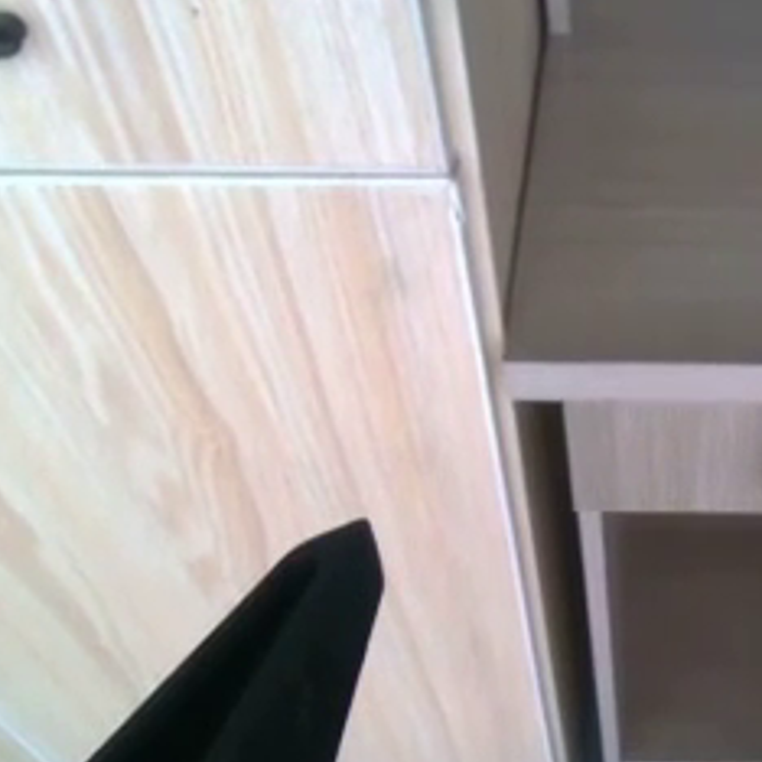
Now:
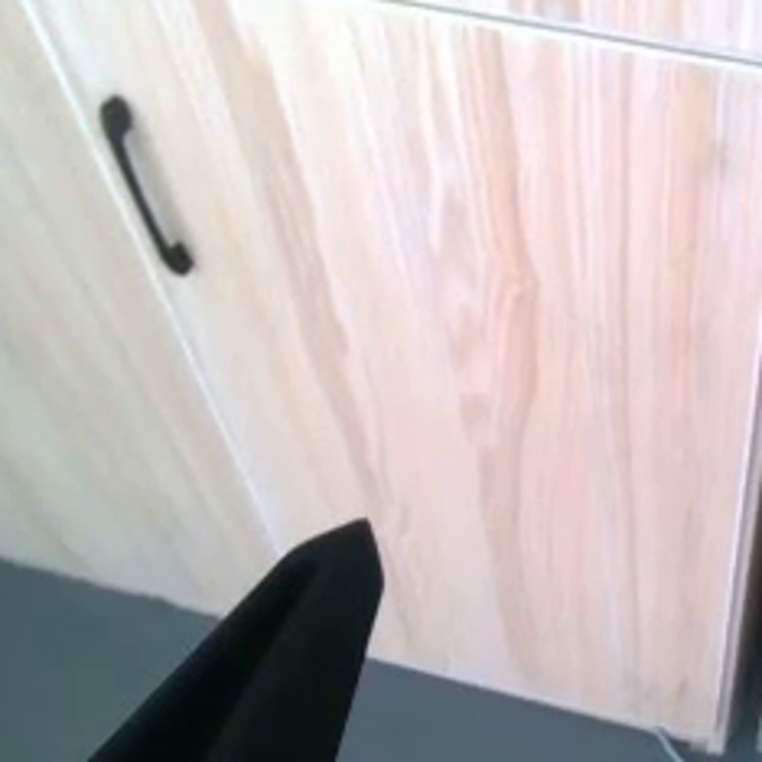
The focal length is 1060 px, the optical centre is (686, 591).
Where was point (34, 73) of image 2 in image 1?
out of view
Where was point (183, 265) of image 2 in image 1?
out of view
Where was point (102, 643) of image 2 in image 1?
out of view
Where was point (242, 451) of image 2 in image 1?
out of view
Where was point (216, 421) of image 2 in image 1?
out of view
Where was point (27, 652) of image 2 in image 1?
out of view
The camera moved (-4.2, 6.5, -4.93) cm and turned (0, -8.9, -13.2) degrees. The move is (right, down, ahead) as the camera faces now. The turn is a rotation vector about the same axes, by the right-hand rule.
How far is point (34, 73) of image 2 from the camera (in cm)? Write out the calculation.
In image 1: out of view, so can't triangulate
Estimated depth ≈ 66.9 cm
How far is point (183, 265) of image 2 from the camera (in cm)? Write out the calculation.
In image 1: out of view, so can't triangulate
Estimated depth ≈ 75.9 cm
